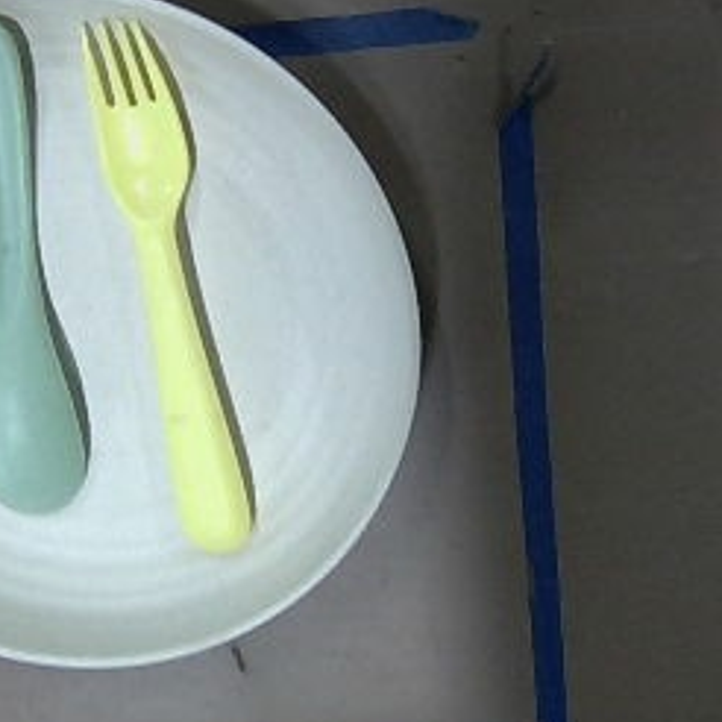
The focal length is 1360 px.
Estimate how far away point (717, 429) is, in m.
0.393
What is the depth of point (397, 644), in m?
0.409
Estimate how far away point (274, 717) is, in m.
0.414
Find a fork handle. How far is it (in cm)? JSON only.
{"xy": [201, 447], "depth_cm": 37.7}
